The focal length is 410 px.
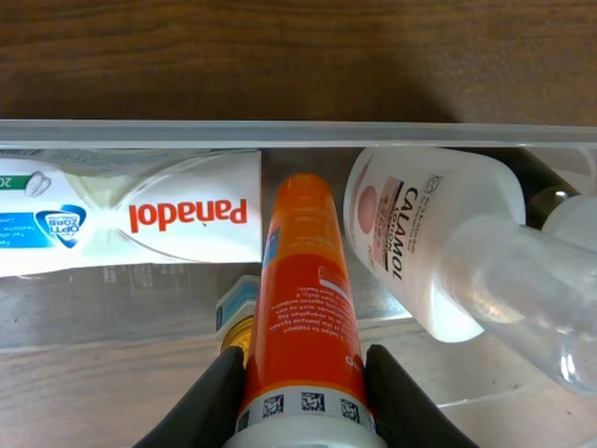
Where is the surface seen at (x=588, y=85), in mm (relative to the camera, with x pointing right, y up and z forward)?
(164, 78, 221)

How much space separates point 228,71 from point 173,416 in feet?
0.528

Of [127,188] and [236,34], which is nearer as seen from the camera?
[127,188]

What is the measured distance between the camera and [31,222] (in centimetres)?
15.7

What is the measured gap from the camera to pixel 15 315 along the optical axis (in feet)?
0.678

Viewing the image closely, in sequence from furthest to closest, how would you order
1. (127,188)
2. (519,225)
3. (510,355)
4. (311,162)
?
(510,355), (311,162), (127,188), (519,225)

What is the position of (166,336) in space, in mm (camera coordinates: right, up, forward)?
(-73, -62, 224)

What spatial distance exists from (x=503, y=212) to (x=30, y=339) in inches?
9.05

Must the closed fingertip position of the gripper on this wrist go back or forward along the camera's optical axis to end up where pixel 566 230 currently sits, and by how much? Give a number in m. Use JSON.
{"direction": "forward", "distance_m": 0.024}

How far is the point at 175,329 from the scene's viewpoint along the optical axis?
8.81 inches

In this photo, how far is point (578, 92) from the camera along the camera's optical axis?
0.727ft

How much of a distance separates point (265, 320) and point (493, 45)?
192mm

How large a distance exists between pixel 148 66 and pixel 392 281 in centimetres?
14.1

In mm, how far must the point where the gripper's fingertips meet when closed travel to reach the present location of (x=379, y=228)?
76

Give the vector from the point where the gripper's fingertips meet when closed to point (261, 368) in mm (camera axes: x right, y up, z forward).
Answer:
(-9, 4, -13)

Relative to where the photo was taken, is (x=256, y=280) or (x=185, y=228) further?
(x=256, y=280)

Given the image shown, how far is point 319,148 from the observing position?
8.08 inches

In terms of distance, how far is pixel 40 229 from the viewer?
158 mm

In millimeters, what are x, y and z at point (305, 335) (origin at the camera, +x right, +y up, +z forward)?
(2, -24, 87)

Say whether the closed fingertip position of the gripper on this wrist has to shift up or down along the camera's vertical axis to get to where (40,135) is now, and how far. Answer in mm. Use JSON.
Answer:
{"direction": "up", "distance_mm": 55}

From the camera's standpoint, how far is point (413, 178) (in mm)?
142

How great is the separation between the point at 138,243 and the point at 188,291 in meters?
0.059

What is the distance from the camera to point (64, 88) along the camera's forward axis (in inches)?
7.07

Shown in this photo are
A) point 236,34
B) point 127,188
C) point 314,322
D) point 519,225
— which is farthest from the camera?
point 236,34

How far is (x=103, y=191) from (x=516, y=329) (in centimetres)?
14.9

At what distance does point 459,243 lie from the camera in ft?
0.381
